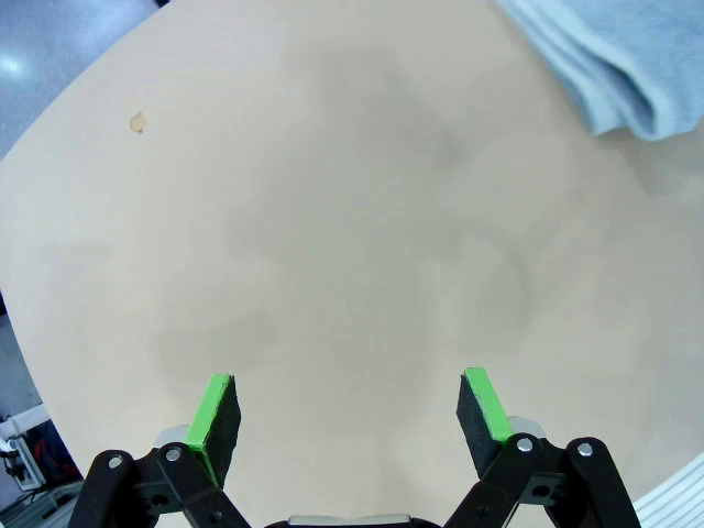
Camera-to-surface at x=526, y=56 range?

I'd estimate 245 mm.

Which is the more distant of the surface at x=534, y=146 and the surface at x=91, y=274?

It's the surface at x=91, y=274.

Please verify whether the lens is less than 400 mm from the surface at x=689, y=295.

Yes.

Roughly how far is the surface at x=91, y=274 from the surface at x=526, y=56 in the actual scene?

Estimated: 394 mm.

Is the surface at x=483, y=339 less than 500 mm away from where the picture was taken?

Yes.

